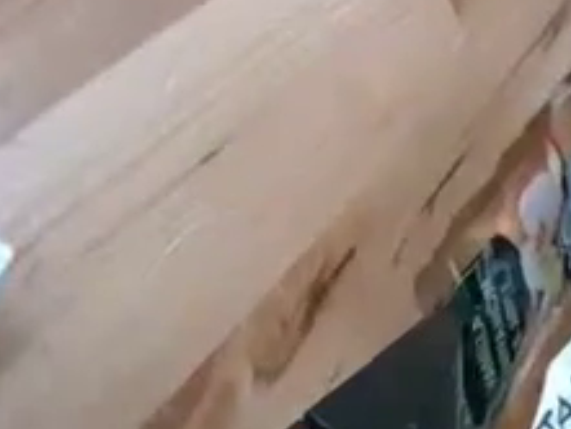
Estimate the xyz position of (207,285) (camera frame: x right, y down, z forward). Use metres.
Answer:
(-0.011, 0.011, 0.141)

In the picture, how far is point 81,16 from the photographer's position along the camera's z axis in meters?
0.130

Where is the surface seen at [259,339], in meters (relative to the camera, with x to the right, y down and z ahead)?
(-0.004, 0.021, 0.146)

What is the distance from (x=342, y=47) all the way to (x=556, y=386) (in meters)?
0.092

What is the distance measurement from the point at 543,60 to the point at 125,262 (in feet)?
0.380

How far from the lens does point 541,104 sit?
19.6cm

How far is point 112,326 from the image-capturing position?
0.131m

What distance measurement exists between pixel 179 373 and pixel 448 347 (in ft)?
0.188

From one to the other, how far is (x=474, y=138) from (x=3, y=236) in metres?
0.098

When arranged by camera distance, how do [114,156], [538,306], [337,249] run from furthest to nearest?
[538,306]
[337,249]
[114,156]

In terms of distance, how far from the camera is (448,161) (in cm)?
17.5

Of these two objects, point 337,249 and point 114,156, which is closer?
point 114,156

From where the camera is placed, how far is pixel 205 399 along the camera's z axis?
140 millimetres

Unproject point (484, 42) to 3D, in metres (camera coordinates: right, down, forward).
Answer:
(0.044, -0.039, 0.184)

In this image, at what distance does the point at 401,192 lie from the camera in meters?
0.167

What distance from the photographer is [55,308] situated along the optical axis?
0.127 m

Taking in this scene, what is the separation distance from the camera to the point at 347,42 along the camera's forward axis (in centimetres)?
16.0

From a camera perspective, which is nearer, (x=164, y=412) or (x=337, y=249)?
(x=164, y=412)

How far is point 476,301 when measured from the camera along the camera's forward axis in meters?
0.179

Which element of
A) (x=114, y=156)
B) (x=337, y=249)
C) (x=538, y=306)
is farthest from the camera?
(x=538, y=306)

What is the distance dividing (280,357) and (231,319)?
1.2cm

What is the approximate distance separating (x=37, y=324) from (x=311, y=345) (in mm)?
47
